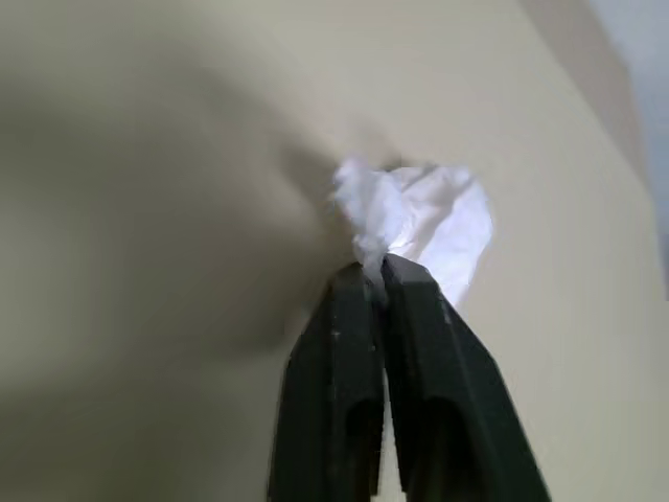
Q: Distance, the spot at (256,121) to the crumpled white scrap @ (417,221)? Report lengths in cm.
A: 5.0 cm
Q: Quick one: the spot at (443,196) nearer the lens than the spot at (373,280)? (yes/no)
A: no
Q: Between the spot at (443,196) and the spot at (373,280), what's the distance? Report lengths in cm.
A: 5.0 cm
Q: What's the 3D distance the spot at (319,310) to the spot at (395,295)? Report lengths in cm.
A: 1.4 cm
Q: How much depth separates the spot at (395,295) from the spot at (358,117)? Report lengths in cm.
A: 5.6 cm
